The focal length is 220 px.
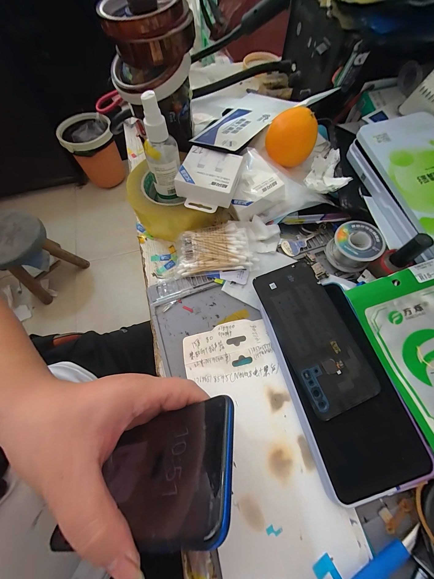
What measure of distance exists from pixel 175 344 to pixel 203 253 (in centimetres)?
11.6

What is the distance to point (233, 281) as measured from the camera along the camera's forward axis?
0.275 meters

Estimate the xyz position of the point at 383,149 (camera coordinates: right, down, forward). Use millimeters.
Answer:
(199, -167, 263)

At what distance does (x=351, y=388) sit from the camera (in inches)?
8.60

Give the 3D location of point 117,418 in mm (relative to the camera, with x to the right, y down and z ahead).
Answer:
(-67, 87, 149)

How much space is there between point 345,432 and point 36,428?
0.801 feet

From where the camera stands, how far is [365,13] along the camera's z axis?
26.4 centimetres

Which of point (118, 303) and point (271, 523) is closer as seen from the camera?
point (271, 523)

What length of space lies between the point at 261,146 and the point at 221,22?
604mm

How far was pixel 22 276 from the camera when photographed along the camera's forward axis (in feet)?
2.968

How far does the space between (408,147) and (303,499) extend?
38.7 cm

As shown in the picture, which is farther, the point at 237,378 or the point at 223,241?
the point at 223,241

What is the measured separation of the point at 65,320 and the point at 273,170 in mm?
1104

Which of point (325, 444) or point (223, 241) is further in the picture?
point (223, 241)

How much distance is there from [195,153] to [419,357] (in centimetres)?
33.7

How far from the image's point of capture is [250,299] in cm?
26.6

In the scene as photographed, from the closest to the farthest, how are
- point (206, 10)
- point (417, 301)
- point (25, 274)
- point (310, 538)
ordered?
point (310, 538) < point (417, 301) < point (206, 10) < point (25, 274)

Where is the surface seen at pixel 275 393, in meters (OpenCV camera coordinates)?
(0.059, 0.105, 0.223)

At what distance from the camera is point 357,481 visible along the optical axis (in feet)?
0.608

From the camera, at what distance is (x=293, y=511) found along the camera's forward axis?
0.187 metres

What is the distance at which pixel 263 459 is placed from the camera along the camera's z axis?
19.9 cm

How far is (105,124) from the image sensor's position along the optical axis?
3.785ft

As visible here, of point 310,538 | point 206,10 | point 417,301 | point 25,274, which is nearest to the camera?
point 310,538
